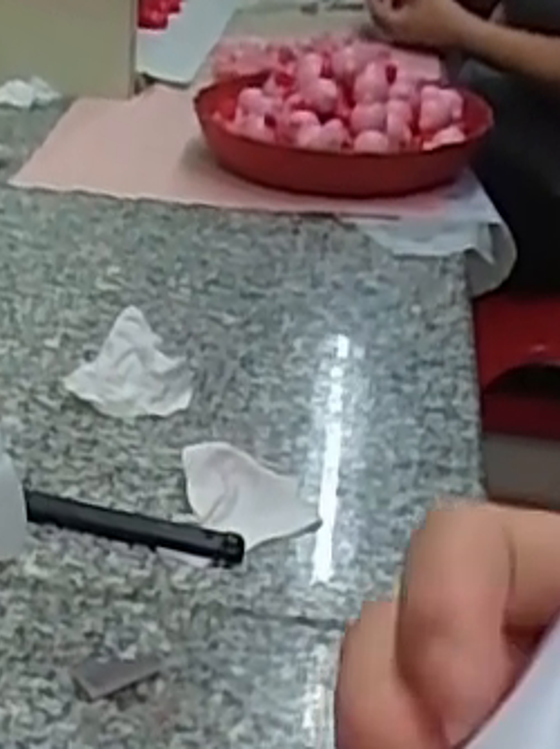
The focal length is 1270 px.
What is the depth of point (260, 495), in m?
0.602
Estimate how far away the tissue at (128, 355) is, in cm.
72.1
